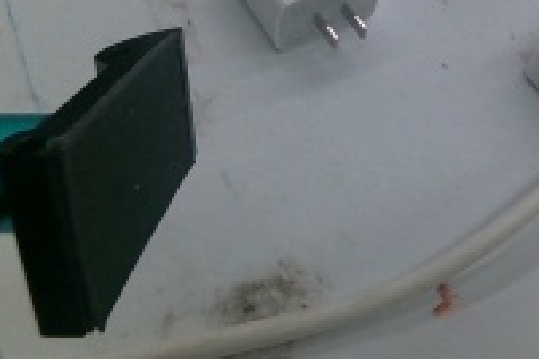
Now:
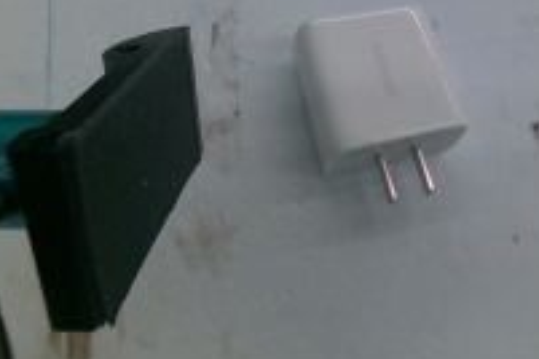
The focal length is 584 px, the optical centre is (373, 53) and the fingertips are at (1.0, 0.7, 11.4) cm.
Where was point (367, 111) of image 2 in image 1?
out of view
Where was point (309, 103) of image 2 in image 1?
out of view
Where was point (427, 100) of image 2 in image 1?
out of view
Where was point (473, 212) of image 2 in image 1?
[404, 54]
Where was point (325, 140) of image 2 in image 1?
[269, 10]
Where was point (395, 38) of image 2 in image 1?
out of view
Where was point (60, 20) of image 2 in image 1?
out of view
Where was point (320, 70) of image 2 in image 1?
out of view
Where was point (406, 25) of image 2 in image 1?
out of view
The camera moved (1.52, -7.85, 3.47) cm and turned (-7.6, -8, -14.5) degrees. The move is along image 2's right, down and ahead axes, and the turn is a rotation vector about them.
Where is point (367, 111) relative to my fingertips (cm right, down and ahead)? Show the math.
In image 1: out of view, so can't triangulate
Depth ≈ 18.4 cm
Right of the camera = (x - centre x) · depth / focal length = (367 - 373) · 18.4 / 584 = -0.2 cm
Down from the camera = (y - centre y) · depth / focal length = (111 - 53) · 18.4 / 584 = 1.8 cm
Offset = (right, down, depth) - fingertips = (-0.2, 1.8, 18.4) - (1.0, 0.7, 11.4) = (-1.2, 1.1, 7.0) cm
Is that point where the fingertips would close? no
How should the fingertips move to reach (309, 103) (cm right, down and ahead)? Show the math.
In image 1: out of view, so can't triangulate
Depth ≈ 19.9 cm
Right of the camera = (x - centre x) · depth / focal length = (309 - 373) · 19.9 / 584 = -2.2 cm
Down from the camera = (y - centre y) · depth / focal length = (103 - 53) · 19.9 / 584 = 1.7 cm
Offset = (right, down, depth) - fingertips = (-2.2, 1.7, 19.9) - (1.0, 0.7, 11.4) = (-3.2, 1.0, 8.5) cm
Is that point where the fingertips would close? no
